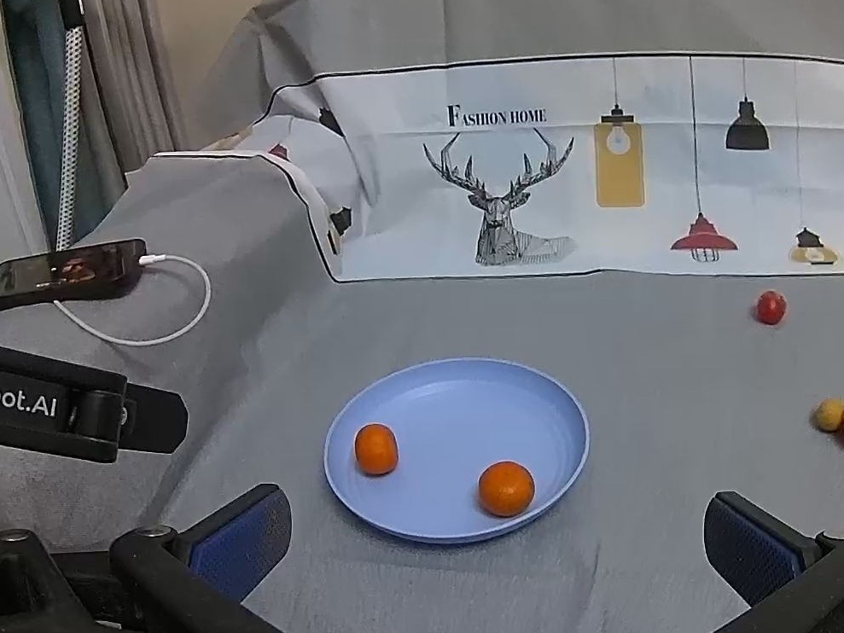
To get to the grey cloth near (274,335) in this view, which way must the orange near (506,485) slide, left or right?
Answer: left
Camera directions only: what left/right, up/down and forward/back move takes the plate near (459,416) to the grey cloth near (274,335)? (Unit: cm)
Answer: left: 19.5; up: 6.7; forward: 10.7
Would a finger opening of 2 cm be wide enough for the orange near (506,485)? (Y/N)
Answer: N.
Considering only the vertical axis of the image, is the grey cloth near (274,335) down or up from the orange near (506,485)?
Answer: up
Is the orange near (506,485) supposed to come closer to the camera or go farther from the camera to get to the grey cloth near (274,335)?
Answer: farther
